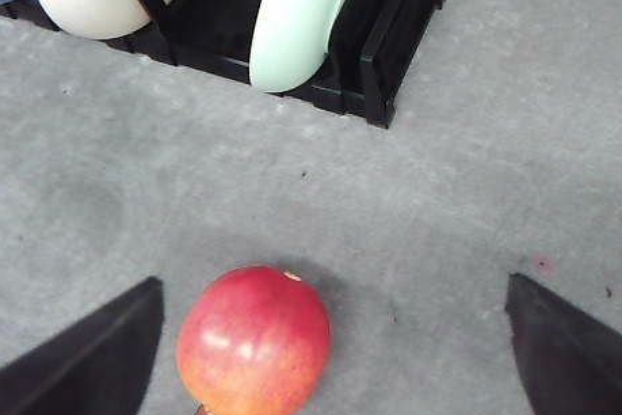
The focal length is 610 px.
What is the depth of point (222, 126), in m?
0.44
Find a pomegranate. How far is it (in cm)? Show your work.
Position in the image: (251, 347)
Opposite edges: (176, 364), (328, 328)
Apparent size = √((328 − 176)² + (364 − 328)²) = 156 px
Actual size ≈ 7.9 cm
Depth = focal length × actual size / apparent size = 610 × 7.9 / 156 = 30.9 cm
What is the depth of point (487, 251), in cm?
36.7
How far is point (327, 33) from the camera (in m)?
0.34
